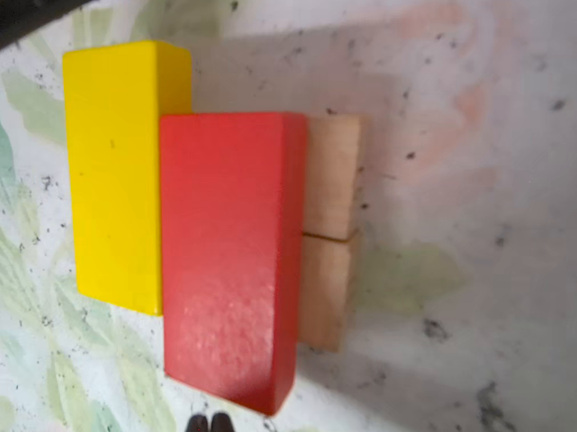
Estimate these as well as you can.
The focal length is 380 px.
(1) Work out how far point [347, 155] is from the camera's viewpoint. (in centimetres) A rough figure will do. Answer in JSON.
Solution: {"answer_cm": 8}
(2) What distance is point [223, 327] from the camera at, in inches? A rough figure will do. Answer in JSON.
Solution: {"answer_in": 3}
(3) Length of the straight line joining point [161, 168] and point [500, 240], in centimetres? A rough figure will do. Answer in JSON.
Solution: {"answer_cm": 7}
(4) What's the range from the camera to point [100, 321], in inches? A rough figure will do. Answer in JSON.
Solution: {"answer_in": 5}
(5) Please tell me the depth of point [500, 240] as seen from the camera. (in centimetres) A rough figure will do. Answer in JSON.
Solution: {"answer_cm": 9}
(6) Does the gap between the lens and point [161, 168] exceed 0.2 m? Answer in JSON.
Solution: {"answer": false}
